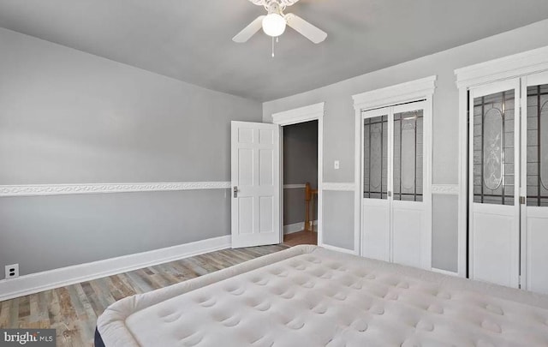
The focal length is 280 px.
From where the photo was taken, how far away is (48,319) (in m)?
2.18

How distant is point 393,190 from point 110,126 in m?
3.42

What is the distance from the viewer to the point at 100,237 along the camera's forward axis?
3.11 metres

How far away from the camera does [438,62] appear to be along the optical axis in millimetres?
2912

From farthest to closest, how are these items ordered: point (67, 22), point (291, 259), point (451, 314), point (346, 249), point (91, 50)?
point (346, 249), point (91, 50), point (67, 22), point (291, 259), point (451, 314)

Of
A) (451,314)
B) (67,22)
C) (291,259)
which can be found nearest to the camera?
(451,314)

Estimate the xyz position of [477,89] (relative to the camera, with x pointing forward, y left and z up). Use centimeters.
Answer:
(271, -200, 83)

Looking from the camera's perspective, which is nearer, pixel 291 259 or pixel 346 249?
pixel 291 259

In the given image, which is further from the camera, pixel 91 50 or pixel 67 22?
pixel 91 50

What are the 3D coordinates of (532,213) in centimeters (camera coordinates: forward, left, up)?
(238, -224, -35)

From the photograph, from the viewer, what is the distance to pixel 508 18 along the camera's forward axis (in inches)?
89.4

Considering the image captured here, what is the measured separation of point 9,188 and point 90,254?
984mm

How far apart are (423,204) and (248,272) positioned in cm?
226

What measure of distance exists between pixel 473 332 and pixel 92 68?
151 inches

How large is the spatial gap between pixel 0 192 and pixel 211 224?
7.68 ft

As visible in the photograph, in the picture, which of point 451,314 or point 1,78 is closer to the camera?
point 451,314

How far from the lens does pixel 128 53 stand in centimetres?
297

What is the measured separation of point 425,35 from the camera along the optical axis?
2531mm

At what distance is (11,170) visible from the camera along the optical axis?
2.58 metres

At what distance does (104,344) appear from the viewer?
1.07 metres

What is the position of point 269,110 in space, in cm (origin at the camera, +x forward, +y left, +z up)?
(479, 8, 110)

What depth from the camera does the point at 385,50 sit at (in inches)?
111

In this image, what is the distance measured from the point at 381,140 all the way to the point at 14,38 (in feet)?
13.1
